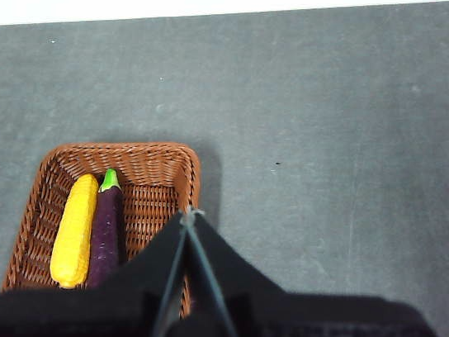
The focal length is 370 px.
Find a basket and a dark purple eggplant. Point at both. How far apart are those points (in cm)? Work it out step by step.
Basket: at (54, 190), depth ≈ 44.3 cm
Dark purple eggplant: at (106, 232), depth ≈ 41.0 cm
Gap across the image ≈ 8.2 cm
Depth gap = 44.3 − 41.0 = 3.3 cm
Total distance = √(gap across the image² + depth gap²) = √(8.2² + 3.3²) = 8.8 cm
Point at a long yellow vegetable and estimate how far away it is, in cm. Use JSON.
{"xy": [75, 232], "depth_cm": 41.2}
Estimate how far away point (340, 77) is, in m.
0.539
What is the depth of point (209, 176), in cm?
48.1
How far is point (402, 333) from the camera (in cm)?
5.3
